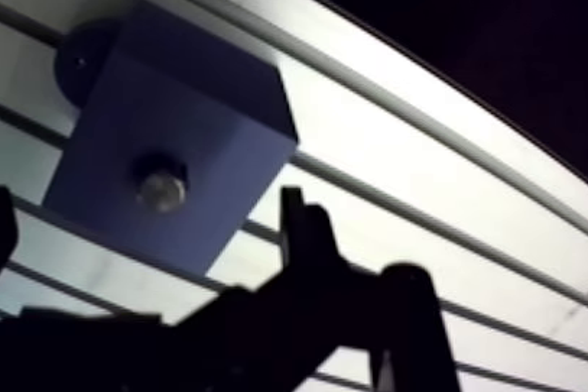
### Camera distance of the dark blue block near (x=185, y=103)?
about 0.191 m

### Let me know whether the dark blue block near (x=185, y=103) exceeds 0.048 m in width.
yep

